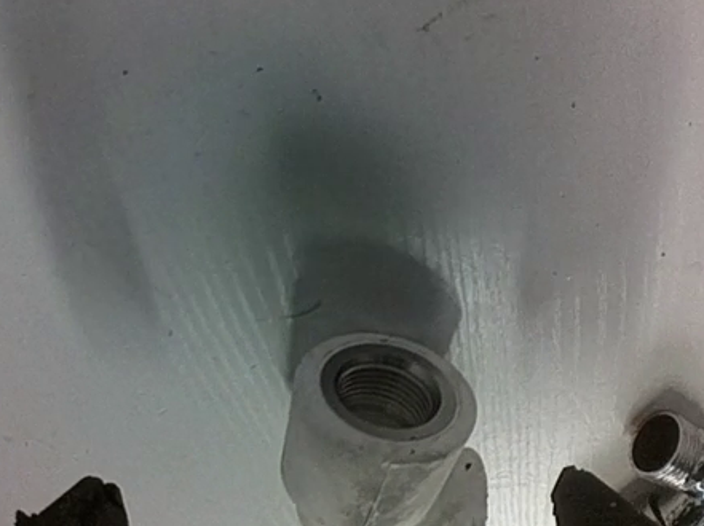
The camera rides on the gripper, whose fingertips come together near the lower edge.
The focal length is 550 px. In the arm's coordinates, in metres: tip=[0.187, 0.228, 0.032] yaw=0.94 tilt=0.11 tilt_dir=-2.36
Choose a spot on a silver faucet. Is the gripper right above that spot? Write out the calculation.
Silver faucet: at (674, 455)
Spot straight below the gripper: (349, 488)
Error right in the image ≈ 0.084 m
Error up in the image ≈ -0.017 m (measured in the arm's xy plane; from this camera angle, the point appears above the landing spot)
Image right, in the arm's axes = (cos(yaw), sin(yaw)) = (cos(0.94), sin(0.94)) = (0.590, 0.808)
Image up, in the arm's axes = (-sin(yaw), cos(yaw)) = (-0.808, 0.590)
Move = error right × image right + error up × image up = 0.084 × (0.590, 0.808) + (-0.017) × (-0.808, 0.590) = (0.063, 0.058) m
New position = tip + move = (0.187, 0.228) + (0.063, 0.058) = (0.250, 0.286) m
Length of the move = √(0.063² + 0.058²) = 0.086 m
Lined up (within 0.02 m)? 0.086 ≥ 0.02, so no
